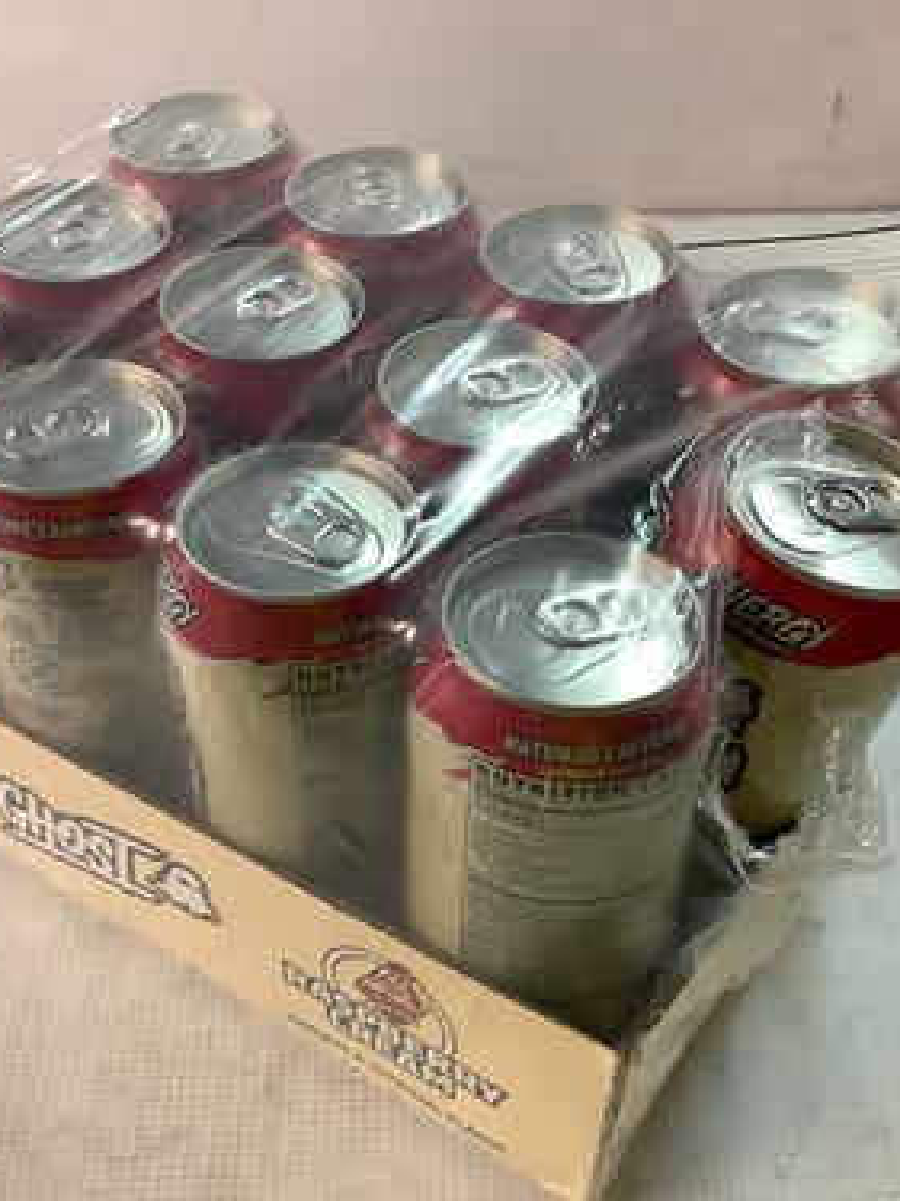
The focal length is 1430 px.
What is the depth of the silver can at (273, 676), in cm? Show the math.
Edges: (302, 441), (282, 870)
Actual span ≈ 11.2 cm
Apparent span = √((302 - 282)² + (870 - 441)²) = 429 px
Distance = focal length × actual span / apparent span = 1430 × 11.2 / 429 = 37.3 cm
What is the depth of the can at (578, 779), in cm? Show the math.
Edges: (599, 534), (523, 999)
Actual span ≈ 11.5 cm
Apparent span = √((599 - 523)² + (999 - 534)²) = 471 px
Distance = focal length × actual span / apparent span = 1430 × 11.5 / 471 = 34.9 cm
